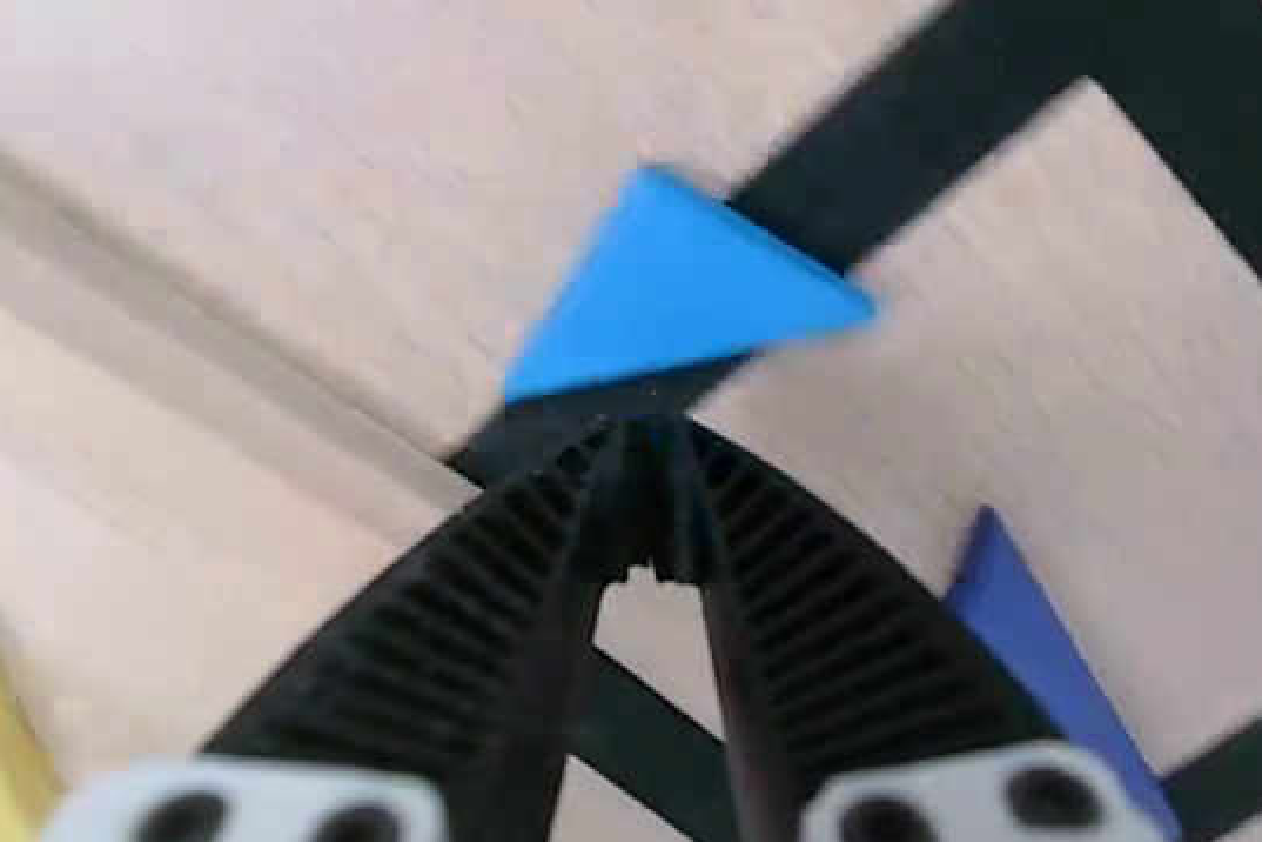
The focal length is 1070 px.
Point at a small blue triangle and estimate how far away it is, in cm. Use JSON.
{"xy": [680, 283], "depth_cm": 13.2}
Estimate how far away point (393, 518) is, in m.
0.149
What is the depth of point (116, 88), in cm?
12.7
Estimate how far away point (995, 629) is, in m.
0.147
